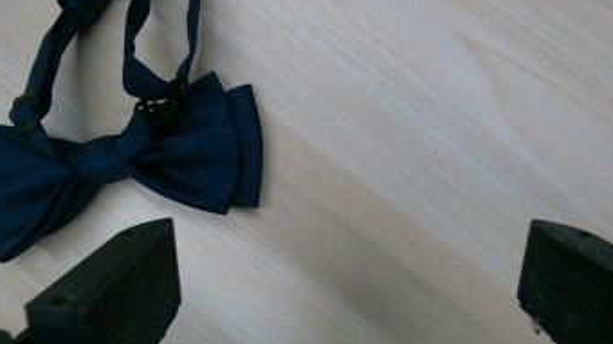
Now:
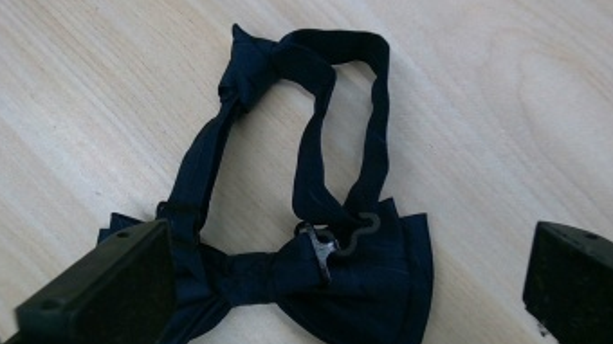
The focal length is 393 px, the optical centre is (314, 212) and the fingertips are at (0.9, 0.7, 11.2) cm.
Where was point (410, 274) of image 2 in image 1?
[235, 132]
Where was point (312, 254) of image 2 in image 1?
[145, 124]
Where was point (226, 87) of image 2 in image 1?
[62, 0]
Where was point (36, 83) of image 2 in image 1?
out of view
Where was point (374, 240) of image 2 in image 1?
[199, 108]
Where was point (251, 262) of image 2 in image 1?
[98, 140]
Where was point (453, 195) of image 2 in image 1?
[275, 67]
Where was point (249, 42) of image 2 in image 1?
out of view
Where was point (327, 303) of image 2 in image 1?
[168, 167]
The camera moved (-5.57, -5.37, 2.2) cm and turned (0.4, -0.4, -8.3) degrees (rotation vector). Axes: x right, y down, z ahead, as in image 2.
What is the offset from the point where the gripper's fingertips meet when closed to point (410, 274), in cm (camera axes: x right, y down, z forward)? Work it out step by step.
Match in image 1: (235, 132)
Lens distortion: small
Without the rotation = (235, 132) rotated by (-0.4, 0.4, 8.3) degrees = (250, 125)
Parallax in x = 250 − 410 = -160 px
Pixels from centre = 250 − 314 = -64 px
Depth = (focal length × move right − pixels from centre × move ahead) / parallax = (393 × (-5.57) − (-64) × 2.2) / (-160) = (-2189.01 − (-140.8)) / (-160) = -2048.21 / (-160) = 12.8 cm
Right of the camera = (x − centre x) × depth / focal length = (410 − 314) × 12.8 / 393 = 3.1 cm
Down from the camera = (y − centre y) × depth / focal length = (274 − 212) × 12.8 / 393 = 2.0 cm
Offset = (right, down, depth) − fingertips = (3.1, 2.0, 12.8) − (0.9, 0.7, 11.2) = (2.2, 1.3, 1.6) cm
If I closed now, would that point be between the fingertips? maybe
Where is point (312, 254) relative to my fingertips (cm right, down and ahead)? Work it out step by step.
Match in image 1: (145, 124)
Lens distortion: small
Without the rotation = (145, 124) rotated by (-0.4, 0.4, 8.3) degrees = (163, 104)
Parallax in y = 104 − 254 = -150 px
Pixels from centre = 104 − 212 = -108 px
Depth = (focal length × move down − pixels from centre × move ahead) / parallax = (393 × (-5.37) − (-108) × 2.2) / (-150) = (-2110.41 − (-237.6)) / (-150) = -1872.81 / (-150) = 12.5 cm
Right of the camera = (x − centre x) × depth / focal length = (312 − 314) × 12.5 / 393 = -0.1 cm
Down from the camera = (y − centre y) × depth / focal length = (254 − 212) × 12.5 / 393 = 1.3 cm
Offset = (right, down, depth) − fingertips = (-0.1, 1.3, 12.5) − (0.9, 0.7, 11.2) = (-1.0, 0.6, 1.3) cm
If I closed now, would that point be between the fingertips? maybe
